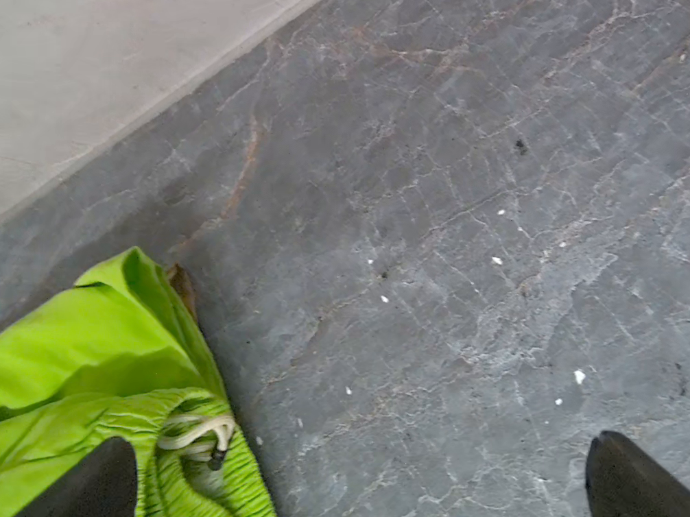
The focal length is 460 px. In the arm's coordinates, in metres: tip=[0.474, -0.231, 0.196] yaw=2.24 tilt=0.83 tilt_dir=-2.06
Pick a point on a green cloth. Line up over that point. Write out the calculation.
Green cloth: at (104, 362)
Spot straight below the gripper: (488, 396)
Gap right in the image ≈ -0.242 m
Gap up in the image ≈ 0.017 m
Image right, in the arm's axes = (cos(yaw), sin(yaw)) = (cos(2.24), sin(2.24)) = (-0.620, 0.784)
Image up, in the arm's axes = (-sin(yaw), cos(yaw)) = (-0.784, -0.620)
Move = gap right × image right + gap up × image up = -0.242 × (-0.620, 0.784) + 0.017 × (-0.784, -0.620) = (0.137, -0.200) m
Target = tip + move = (0.474, -0.231) + (0.137, -0.200) = (0.611, -0.431) m
Length of the move = √(0.137² + (-0.200)²) = 0.242 m
Already lined up (within 0.02 m)? 0.242 ≥ 0.02, so no
